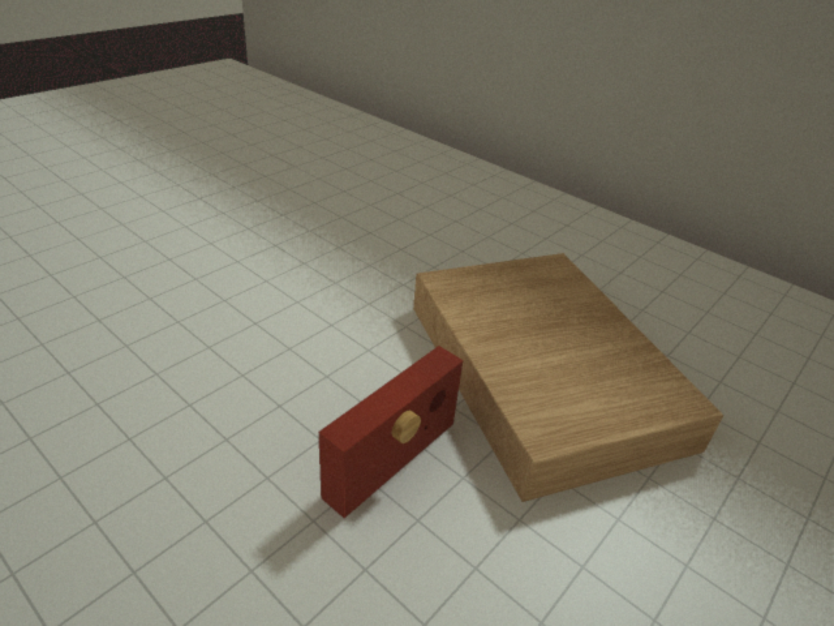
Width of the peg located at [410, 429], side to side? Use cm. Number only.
1.9
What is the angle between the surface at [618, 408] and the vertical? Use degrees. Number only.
90
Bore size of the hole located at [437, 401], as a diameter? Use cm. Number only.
1.7
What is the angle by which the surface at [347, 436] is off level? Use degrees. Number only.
0
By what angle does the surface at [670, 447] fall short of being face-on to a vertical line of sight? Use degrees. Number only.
90
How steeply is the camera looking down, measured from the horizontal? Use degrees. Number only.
37
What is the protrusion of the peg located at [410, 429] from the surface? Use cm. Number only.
0.7
